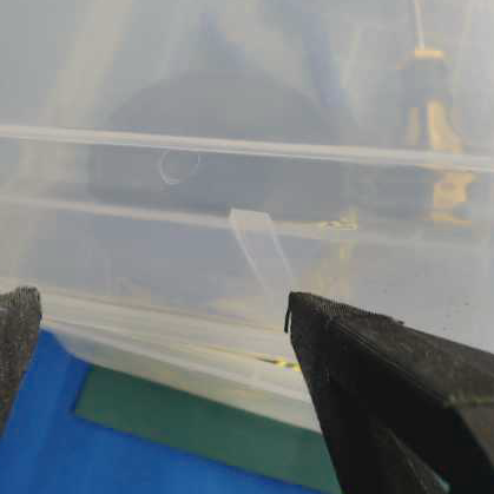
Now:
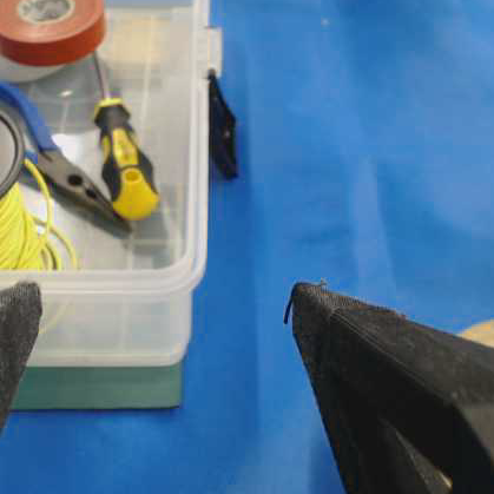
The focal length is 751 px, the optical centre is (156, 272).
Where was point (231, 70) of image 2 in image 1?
out of view
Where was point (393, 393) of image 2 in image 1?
on the gripper
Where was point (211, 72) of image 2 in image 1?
out of view
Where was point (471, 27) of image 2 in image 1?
out of view
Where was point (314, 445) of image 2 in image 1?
out of view
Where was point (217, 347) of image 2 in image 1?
out of view
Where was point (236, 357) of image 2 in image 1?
out of view
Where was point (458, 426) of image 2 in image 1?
on the gripper
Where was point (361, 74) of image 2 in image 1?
out of view
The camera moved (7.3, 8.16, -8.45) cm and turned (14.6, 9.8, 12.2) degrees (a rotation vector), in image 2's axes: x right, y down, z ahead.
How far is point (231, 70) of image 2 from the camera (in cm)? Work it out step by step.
Match in image 1: out of view, so can't triangulate
Depth: about 49.2 cm
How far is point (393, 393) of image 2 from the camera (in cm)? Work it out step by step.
Match in image 1: it moves with the camera, so can't triangulate
Depth: about 10.9 cm
